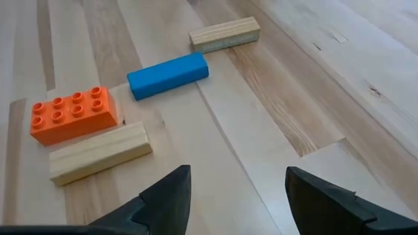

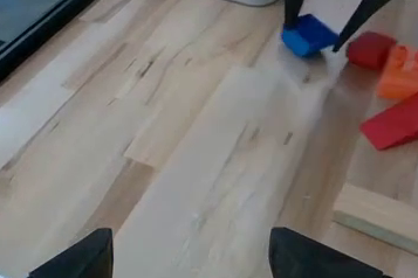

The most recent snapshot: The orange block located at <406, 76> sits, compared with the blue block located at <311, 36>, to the right in the photo.
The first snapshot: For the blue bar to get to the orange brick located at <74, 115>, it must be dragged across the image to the left.
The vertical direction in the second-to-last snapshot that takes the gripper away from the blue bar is down.
